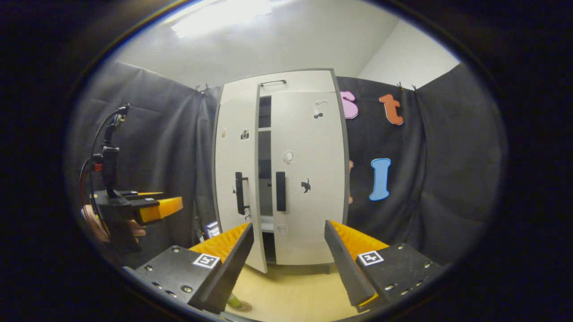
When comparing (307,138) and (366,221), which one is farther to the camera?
(366,221)

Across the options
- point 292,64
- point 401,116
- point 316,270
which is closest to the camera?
point 316,270

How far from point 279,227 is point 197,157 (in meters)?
0.802

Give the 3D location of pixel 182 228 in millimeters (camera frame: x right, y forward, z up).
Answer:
(-739, 714, -511)

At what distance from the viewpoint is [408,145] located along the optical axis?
76.8cm

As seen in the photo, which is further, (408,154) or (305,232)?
(408,154)

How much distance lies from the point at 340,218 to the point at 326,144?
1.047 feet

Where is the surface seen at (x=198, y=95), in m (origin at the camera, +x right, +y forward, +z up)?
(-0.719, 0.872, 0.636)

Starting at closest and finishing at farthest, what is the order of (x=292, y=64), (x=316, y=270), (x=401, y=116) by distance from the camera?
(x=316, y=270) → (x=401, y=116) → (x=292, y=64)

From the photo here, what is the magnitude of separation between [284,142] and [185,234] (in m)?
1.008

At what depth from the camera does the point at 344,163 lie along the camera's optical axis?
481 mm

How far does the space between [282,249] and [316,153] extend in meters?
0.461

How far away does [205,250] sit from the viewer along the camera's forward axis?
0.080 meters

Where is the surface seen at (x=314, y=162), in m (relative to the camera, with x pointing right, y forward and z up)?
(0.094, 0.497, 0.009)

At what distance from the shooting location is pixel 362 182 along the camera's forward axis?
83.6cm

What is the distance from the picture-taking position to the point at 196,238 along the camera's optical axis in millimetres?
826

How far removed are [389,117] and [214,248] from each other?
1145 millimetres

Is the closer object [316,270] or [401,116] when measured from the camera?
[316,270]

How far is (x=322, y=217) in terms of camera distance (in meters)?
0.485

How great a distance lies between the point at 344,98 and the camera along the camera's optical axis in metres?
0.818

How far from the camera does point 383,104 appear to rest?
2.563 ft

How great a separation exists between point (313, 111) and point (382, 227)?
1.056 metres

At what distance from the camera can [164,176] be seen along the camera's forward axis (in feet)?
2.039
